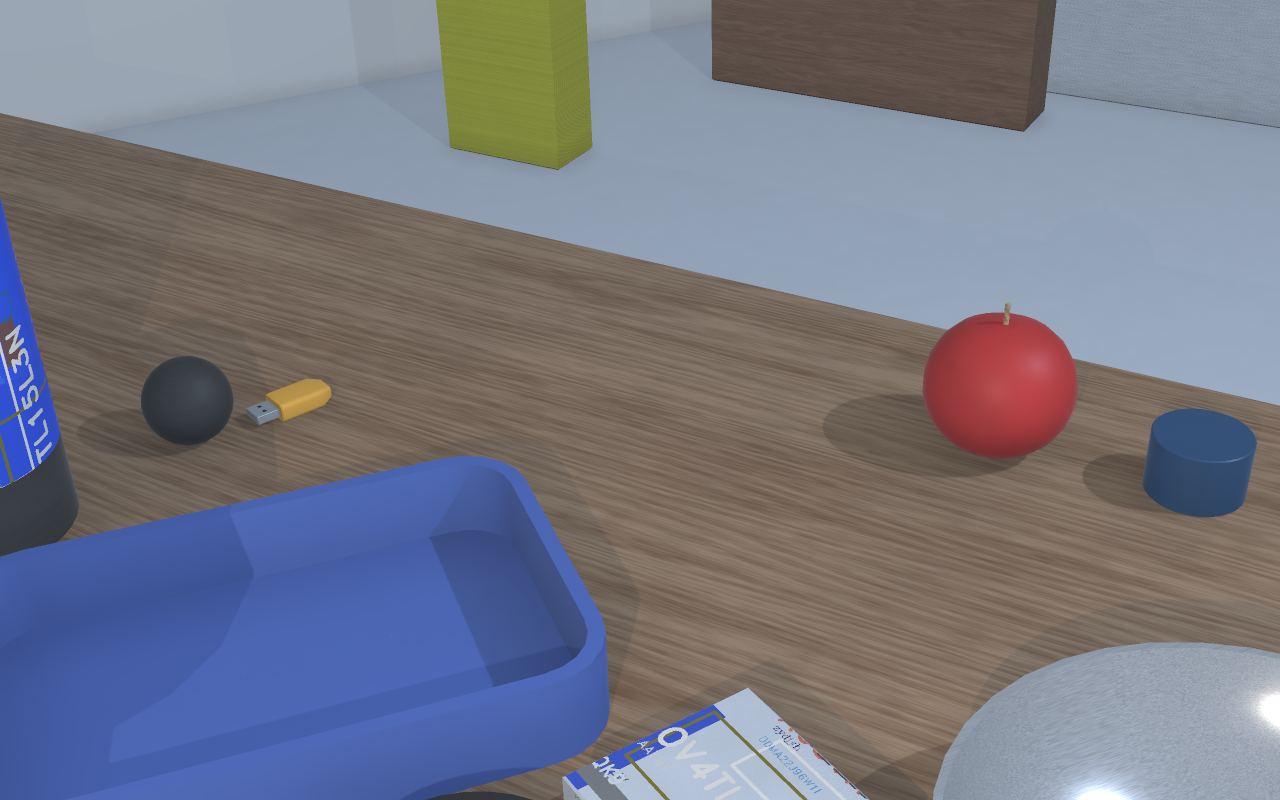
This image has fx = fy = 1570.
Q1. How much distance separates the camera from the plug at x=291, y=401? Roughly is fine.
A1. 77 cm

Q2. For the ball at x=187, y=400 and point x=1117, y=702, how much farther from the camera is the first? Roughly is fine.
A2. 19 cm

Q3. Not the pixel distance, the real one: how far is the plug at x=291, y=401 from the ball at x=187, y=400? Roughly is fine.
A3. 6 cm

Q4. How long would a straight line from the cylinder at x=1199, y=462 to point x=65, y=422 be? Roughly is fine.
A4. 54 cm

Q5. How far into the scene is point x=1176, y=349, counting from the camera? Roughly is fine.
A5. 246 cm

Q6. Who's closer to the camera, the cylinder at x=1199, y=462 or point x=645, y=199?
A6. the cylinder at x=1199, y=462

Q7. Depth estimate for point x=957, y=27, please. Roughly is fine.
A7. 322 cm

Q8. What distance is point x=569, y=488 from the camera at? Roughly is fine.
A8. 72 cm

